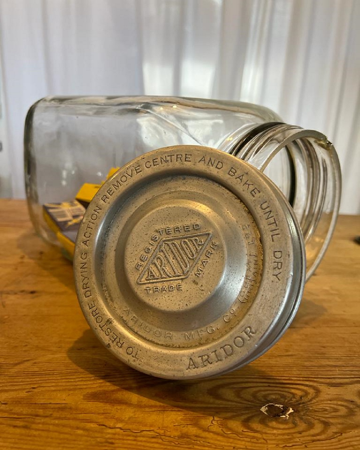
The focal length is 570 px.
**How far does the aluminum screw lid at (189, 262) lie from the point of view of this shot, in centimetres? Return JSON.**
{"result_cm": 26.5}

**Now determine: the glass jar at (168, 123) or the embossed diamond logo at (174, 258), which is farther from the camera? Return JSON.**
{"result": "glass jar"}

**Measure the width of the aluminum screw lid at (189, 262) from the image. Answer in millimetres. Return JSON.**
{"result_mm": 109}

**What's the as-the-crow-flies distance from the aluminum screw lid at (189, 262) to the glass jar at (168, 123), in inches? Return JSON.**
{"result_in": 5.2}

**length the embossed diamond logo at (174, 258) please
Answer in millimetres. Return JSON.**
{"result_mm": 41}

